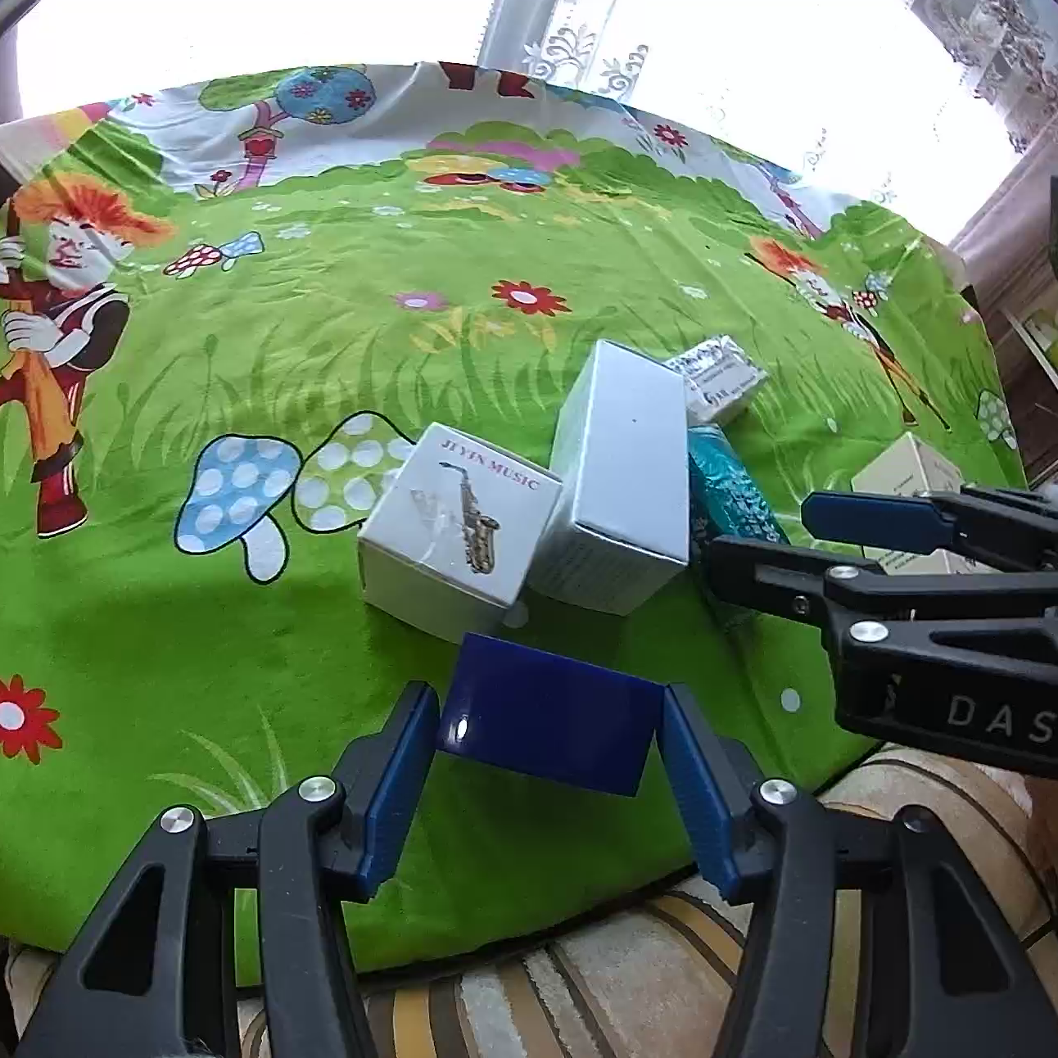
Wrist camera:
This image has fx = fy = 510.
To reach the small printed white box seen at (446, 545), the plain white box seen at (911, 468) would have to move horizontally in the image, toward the left.
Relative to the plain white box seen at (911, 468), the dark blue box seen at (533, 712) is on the left in the image.
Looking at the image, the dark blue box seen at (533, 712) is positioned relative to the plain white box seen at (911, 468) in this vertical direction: down.
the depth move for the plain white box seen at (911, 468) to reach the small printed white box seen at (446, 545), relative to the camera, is closer
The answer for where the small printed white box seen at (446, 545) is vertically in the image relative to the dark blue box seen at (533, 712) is up.
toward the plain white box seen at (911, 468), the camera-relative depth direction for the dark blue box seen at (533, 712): farther
